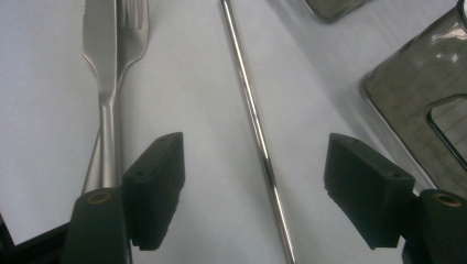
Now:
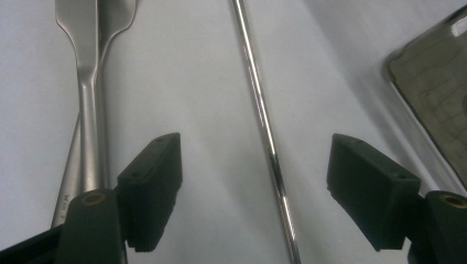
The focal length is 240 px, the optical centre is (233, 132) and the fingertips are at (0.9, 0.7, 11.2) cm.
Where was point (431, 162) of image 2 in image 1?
[408, 167]
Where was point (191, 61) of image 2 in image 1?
[194, 84]
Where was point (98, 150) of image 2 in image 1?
[115, 162]
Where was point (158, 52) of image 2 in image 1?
[166, 77]
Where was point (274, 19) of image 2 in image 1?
[265, 48]
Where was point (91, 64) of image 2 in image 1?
[111, 88]
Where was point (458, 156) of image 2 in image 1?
[430, 162]
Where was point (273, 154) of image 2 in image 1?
[266, 159]
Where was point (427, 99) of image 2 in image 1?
[399, 113]
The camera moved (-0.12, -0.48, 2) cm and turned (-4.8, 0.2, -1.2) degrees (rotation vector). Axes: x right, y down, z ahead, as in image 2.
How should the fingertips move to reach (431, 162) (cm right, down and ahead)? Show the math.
Match in image 1: (408, 167)
Lens distortion: small
With the camera's turn undone = (408, 167) rotated by (4.8, -0.2, 1.2) degrees = (405, 150)
Shift in x = 405 - 431 = -26 px
Pixels from centre = 405 - 233 = 172 px
Depth = (focal length * move right - pixels from centre * move ahead) / shift = (240 * (-0.12) - 172 * 2) / (-26) = (-28.8 - 344) / (-26) = -372.8 / (-26) = 14.3 cm
Right of the camera = (x - centre x) * depth / focal length = (431 - 233) * 14.3 / 240 = 11.8 cm
Down from the camera = (y - centre y) * depth / focal length = (162 - 132) * 14.3 / 240 = 1.8 cm
From the fingertips = (right, down, depth) - fingertips = (11.8, 1.8, 14.3) - (0.9, 0.7, 11.2) = (10.9, 1.1, 3.1) cm
Between the fingers? no
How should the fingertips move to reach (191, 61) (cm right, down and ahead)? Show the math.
Match in image 1: (194, 84)
Lens distortion: small
With the camera's turn undone = (194, 84) rotated by (4.8, -0.2, 1.2) degrees = (194, 62)
Shift in x = 194 - 191 = 3 px, too small to triangulate
Depth by eye ~ 14.1 cm
Right of the camera = (x - centre x) * depth / focal length = (191 - 233) * 14.1 / 240 = -2.5 cm
Down from the camera = (y - centre y) * depth / focal length = (61 - 132) * 14.1 / 240 = -4.2 cm
From the fingertips = (right, down, depth) - fingertips = (-2.5, -4.2, 14.1) - (0.9, 0.7, 11.2) = (-3.4, -4.9, 2.9) cm
Between the fingers? no
